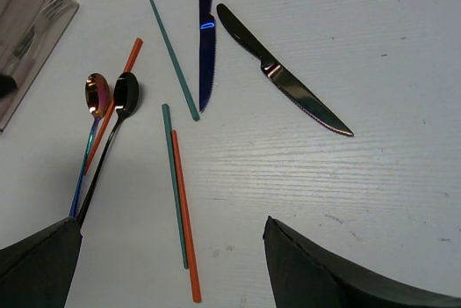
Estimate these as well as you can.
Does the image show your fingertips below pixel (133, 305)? Nope.
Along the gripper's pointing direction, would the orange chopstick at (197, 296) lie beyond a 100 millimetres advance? nope
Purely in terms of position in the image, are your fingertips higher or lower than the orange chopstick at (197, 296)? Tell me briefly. The fingertips are higher in the image.
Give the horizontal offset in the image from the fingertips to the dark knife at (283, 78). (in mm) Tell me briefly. That's 102 millimetres right.
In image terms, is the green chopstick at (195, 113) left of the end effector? nope
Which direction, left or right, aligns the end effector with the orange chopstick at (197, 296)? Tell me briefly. That's right.
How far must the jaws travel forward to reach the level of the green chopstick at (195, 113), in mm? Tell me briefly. Around 223 millimetres to go.
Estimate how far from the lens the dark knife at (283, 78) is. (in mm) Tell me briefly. I'd estimate 346 millimetres.
